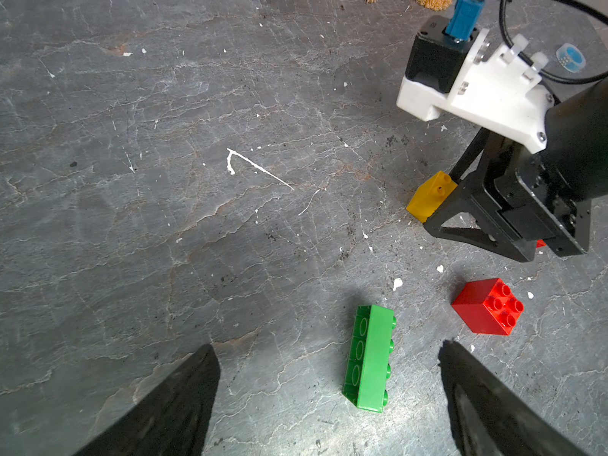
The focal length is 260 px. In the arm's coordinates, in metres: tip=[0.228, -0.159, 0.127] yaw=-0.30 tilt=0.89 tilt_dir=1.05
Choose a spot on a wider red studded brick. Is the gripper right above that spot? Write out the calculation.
Wider red studded brick: pixel (487, 306)
Where the gripper would land: (291, 346)
Error right in the image ≈ 0.156 m
Error up in the image ≈ 0.028 m
Image right, in the arm's axes = (cos(yaw), sin(yaw)) = (cos(-0.30), sin(-0.30)) = (0.955, -0.296)
Image up, in the arm's axes = (-sin(yaw), cos(yaw)) = (0.296, 0.955)
Move = error right × image right + error up × image up = 0.156 × (0.955, -0.296) + 0.028 × (0.296, 0.955) = (0.157, -0.019) m
Target = tip + move = (0.228, -0.159) + (0.157, -0.019) = (0.385, -0.178) m
Length of the move = √(0.157² + (-0.019)²) = 0.158 m
Lined up (within 0.02 m)? 0.158 ≥ 0.02, so no
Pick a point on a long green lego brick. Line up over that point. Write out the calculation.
Long green lego brick: pixel (368, 368)
Where the gripper would land: (291, 346)
Error right in the image ≈ 0.050 m
Error up in the image ≈ -0.012 m
Image right, in the arm's axes = (cos(yaw), sin(yaw)) = (cos(-0.30), sin(-0.30)) = (0.955, -0.296)
Image up, in the arm's axes = (-sin(yaw), cos(yaw)) = (0.296, 0.955)
Move = error right × image right + error up × image up = 0.050 × (0.955, -0.296) + (-0.012) × (0.296, 0.955) = (0.044, -0.026) m
Target = tip + move = (0.228, -0.159) + (0.044, -0.026) = (0.272, -0.185) m
Length of the move = √(0.044² + (-0.026)²) = 0.051 m
Lined up before moving (within 0.02 m)? 0.051 ≥ 0.02, so no
